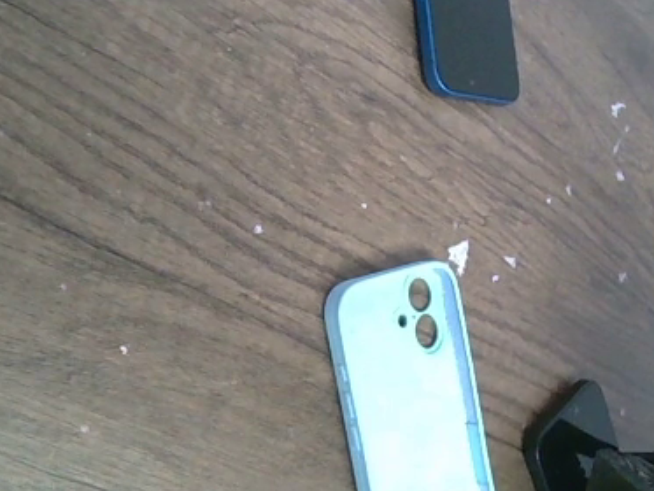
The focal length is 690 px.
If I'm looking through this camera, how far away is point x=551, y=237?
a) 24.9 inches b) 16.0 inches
b
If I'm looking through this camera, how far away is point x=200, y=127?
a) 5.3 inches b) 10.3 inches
b
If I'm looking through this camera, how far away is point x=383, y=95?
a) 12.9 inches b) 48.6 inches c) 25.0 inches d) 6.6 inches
a
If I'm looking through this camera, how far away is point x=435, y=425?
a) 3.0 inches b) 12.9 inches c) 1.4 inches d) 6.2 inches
b
